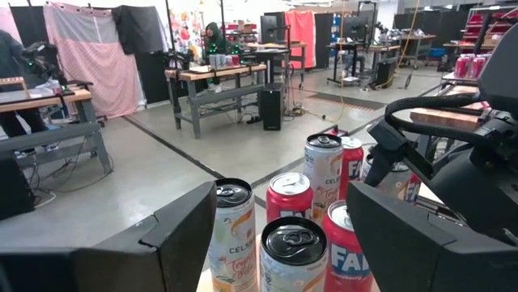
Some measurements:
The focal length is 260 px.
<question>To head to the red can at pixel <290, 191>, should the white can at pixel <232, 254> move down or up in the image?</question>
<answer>Up</answer>
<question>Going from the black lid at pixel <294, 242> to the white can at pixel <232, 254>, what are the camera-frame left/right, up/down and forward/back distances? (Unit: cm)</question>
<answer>5.7 cm left / 3.7 cm down / 6.7 cm forward</answer>
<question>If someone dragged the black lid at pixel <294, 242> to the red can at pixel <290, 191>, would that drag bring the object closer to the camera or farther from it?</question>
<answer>Farther</answer>
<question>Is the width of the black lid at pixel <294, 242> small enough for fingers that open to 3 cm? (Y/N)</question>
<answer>N</answer>
